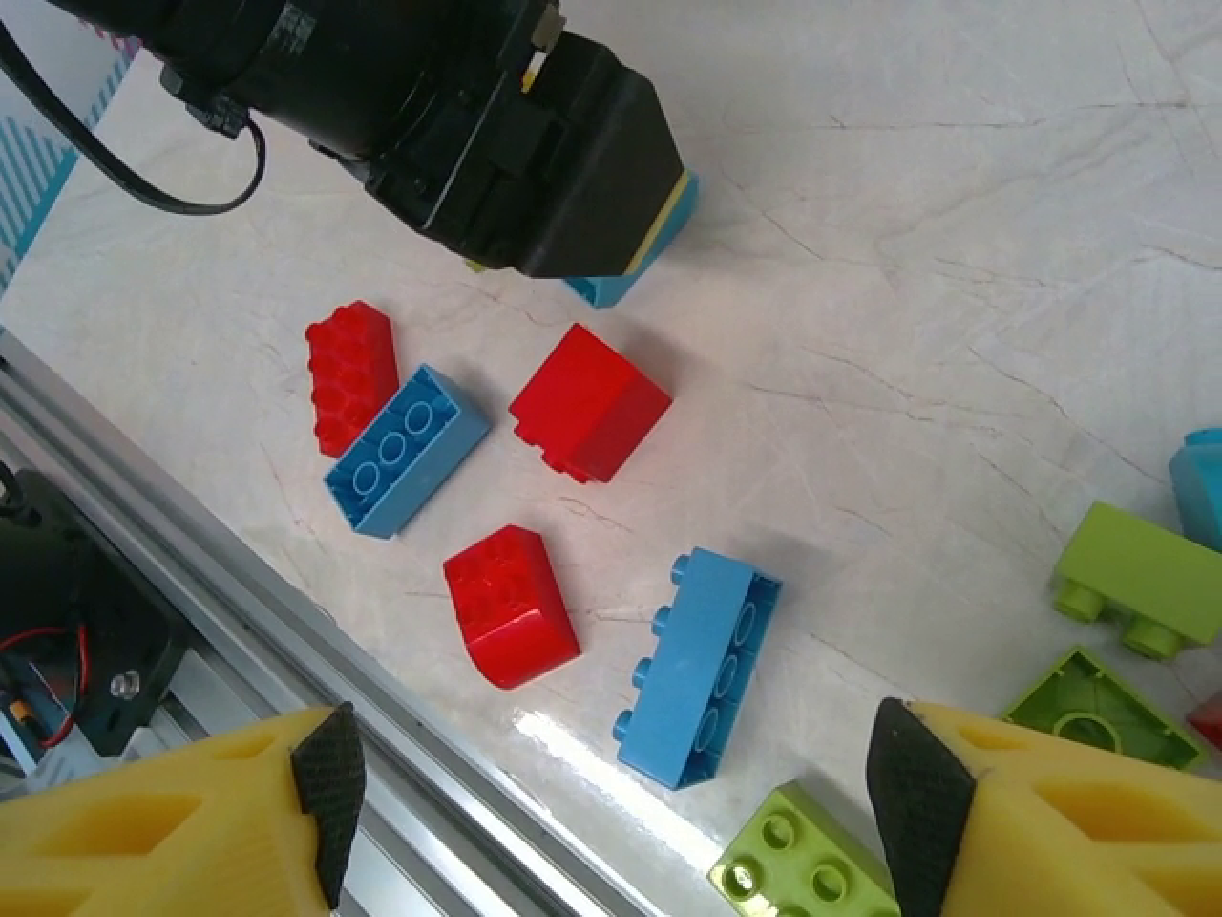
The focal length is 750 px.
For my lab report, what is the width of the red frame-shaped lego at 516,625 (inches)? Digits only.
1.4
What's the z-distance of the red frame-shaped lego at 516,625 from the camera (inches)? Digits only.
9.8
